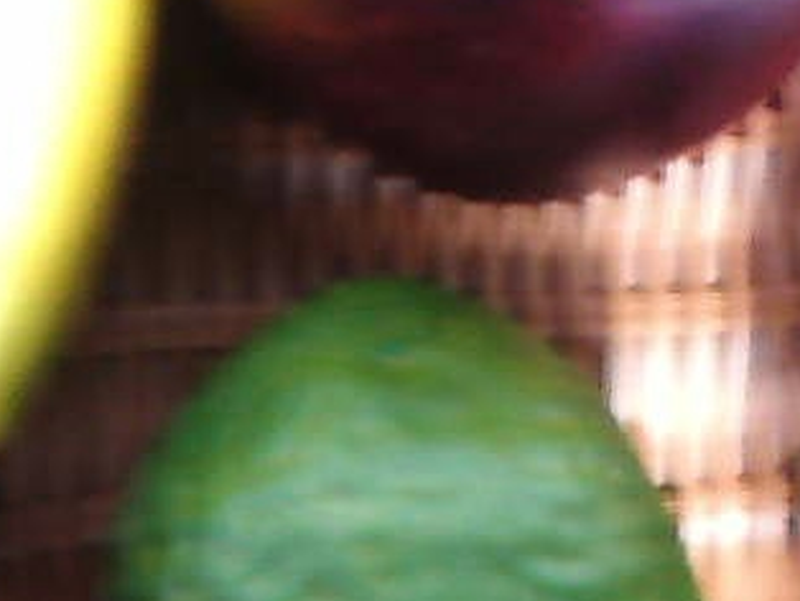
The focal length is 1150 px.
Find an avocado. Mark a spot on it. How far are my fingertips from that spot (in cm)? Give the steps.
Where the fingertips would meet: pixel (402, 487), depth ≈ 12.3 cm
Avocado: pixel (401, 592), depth ≈ 9.4 cm
Forward = object depth - fingertip depth = 9.4 - 12.3 = -2.9 cm
Right of the fingertips ≈ 0.0 cm
Down from the fingertips ≈ 0.1 cm
Distance = √(forward² + right² + down²) = √((-2.9)² + 0.0² + 0.1²) = 2.9 cm
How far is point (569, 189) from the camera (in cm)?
10.3
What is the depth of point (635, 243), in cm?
14.3
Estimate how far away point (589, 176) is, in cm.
10.0
